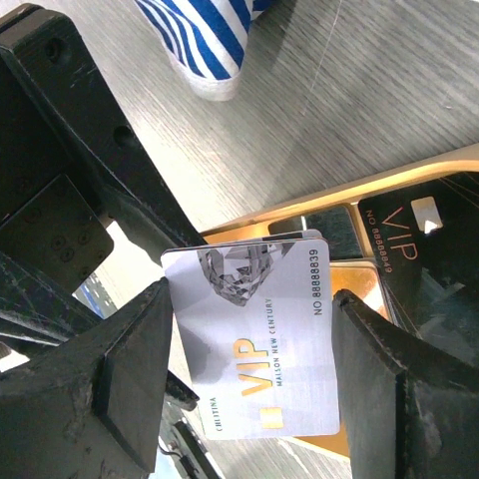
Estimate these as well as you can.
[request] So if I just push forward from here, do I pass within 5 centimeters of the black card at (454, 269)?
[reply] no
